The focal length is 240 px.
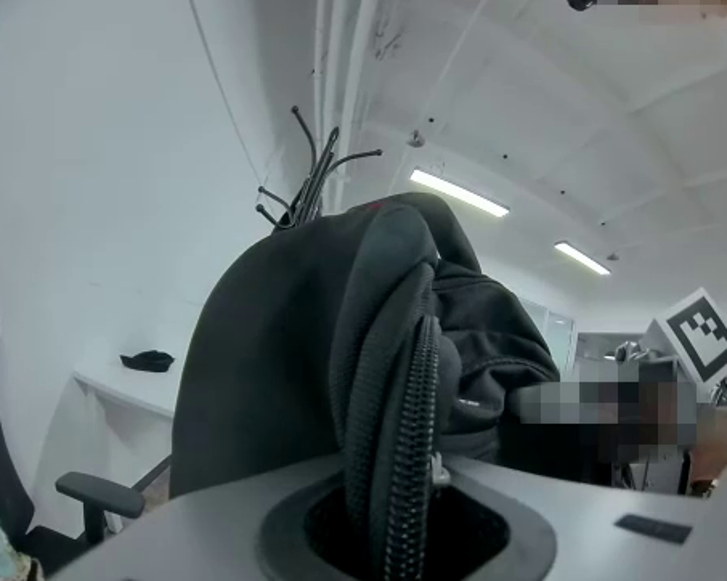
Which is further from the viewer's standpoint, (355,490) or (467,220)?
(467,220)

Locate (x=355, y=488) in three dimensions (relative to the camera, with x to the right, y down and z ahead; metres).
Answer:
(-0.004, 0.062, 0.061)

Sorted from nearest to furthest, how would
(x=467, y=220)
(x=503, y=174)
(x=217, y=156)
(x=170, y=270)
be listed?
(x=170, y=270) < (x=217, y=156) < (x=503, y=174) < (x=467, y=220)

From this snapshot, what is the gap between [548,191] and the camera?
2.97 m

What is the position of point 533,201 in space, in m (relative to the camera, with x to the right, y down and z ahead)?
(2.553, -1.468, 3.160)

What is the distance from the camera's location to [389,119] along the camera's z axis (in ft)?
9.00

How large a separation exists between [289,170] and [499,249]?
3.42 metres

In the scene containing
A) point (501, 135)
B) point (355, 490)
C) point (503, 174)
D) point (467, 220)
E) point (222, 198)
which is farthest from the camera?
point (467, 220)

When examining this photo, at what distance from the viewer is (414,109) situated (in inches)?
101.62

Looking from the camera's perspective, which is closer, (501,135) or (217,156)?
(217,156)

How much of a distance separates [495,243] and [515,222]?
1.615 feet

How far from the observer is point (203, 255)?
1455 mm

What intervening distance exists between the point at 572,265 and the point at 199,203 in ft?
18.80

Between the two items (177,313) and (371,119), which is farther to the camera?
(371,119)

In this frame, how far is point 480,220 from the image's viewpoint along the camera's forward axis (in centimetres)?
364.4

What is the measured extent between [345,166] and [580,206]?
3609 millimetres

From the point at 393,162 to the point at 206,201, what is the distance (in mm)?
2614

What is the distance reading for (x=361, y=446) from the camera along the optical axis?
67 mm

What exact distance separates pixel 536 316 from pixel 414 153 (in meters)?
3.53

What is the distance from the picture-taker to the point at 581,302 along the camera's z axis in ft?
13.52

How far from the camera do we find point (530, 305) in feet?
12.59

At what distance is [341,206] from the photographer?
371.6 centimetres

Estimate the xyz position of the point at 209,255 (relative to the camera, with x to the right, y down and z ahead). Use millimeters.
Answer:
(-1036, -254, 1533)
